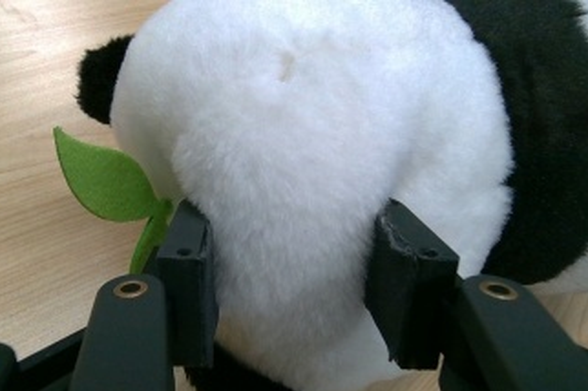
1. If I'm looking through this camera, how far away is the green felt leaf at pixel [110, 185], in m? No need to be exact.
Roughly 0.13 meters
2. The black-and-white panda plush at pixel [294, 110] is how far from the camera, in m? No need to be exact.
Roughly 0.10 meters
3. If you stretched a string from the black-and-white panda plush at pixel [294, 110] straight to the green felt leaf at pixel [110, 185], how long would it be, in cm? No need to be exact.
Roughly 6 centimeters
